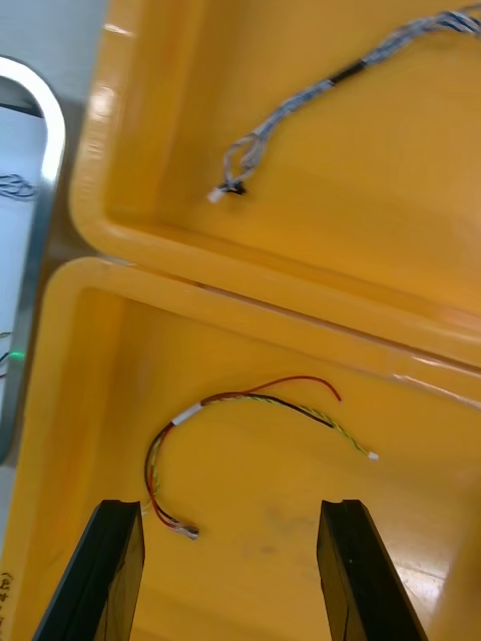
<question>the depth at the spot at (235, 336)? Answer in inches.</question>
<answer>9.9</answer>
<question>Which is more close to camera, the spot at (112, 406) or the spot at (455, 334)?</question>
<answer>spot at (455, 334)</answer>
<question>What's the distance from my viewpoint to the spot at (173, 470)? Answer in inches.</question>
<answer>10.9</answer>
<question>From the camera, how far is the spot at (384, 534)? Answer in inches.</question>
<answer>10.5</answer>
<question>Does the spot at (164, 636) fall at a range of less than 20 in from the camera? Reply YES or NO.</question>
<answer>YES</answer>
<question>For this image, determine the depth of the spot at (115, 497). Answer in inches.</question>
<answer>11.3</answer>
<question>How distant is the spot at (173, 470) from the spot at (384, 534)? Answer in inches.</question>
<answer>5.9</answer>
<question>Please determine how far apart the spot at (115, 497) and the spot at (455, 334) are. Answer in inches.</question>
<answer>9.7</answer>
